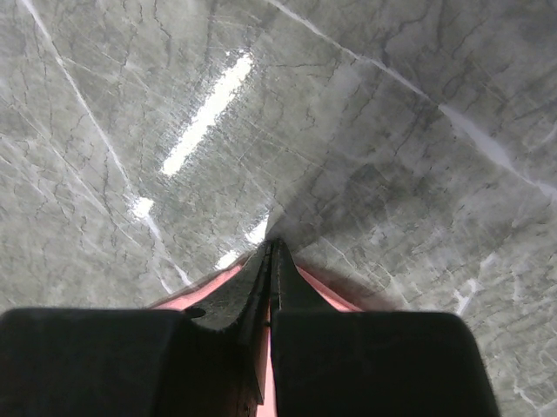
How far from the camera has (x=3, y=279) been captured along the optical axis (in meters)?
0.209

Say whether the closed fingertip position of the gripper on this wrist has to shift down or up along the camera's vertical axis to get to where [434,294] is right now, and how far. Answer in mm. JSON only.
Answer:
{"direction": "down", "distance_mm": 20}

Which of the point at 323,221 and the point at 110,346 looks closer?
the point at 110,346

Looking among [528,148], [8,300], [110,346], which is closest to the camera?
[110,346]

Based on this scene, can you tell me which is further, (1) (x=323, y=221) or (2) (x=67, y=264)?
(2) (x=67, y=264)

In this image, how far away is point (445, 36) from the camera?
92mm

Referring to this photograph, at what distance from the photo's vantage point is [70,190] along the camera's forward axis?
0.152m

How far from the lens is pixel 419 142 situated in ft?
0.363

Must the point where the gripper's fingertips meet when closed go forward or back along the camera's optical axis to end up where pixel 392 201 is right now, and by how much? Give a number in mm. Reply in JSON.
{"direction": "back", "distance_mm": 23}

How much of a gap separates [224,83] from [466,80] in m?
0.073

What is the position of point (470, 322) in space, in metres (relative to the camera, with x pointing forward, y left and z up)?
(0.156, -0.085, -0.054)

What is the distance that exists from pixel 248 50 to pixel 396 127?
2.04 inches

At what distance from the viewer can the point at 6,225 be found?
176 mm

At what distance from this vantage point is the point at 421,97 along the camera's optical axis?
102mm

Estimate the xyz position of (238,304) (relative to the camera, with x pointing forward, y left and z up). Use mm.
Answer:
(80, 11, -23)

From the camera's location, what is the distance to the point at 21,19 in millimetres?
110

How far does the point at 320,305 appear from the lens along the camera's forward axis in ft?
0.266

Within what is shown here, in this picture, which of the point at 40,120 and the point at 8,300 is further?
the point at 8,300

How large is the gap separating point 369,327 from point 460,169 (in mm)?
98

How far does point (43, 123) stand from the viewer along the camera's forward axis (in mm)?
133

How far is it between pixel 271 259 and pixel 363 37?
0.250 ft

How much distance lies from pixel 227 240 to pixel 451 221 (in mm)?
92

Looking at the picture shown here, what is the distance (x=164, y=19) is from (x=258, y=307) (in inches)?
3.49

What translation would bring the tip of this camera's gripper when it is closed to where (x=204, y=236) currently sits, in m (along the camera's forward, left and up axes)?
(0.005, 0.031, 0.005)

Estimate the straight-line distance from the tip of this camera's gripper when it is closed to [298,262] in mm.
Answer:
14

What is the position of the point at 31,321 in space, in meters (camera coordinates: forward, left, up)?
(0.033, 0.025, -0.011)

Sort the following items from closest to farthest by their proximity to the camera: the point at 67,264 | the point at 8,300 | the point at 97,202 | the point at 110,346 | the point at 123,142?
the point at 110,346 → the point at 123,142 → the point at 97,202 → the point at 67,264 → the point at 8,300
